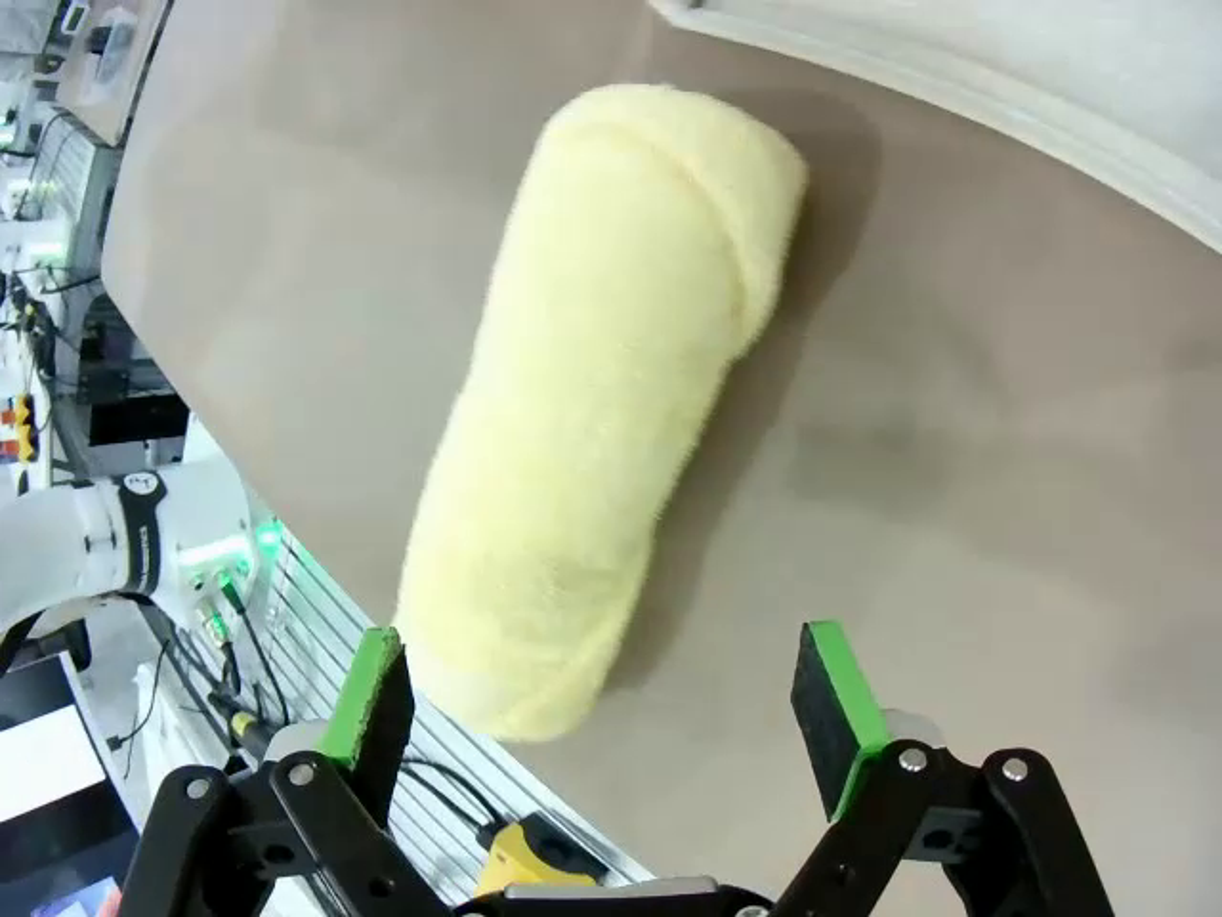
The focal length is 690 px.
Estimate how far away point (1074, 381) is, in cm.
17.3
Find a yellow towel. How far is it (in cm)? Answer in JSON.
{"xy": [655, 211], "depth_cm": 16.9}
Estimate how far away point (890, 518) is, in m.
0.208
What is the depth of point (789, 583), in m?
0.228
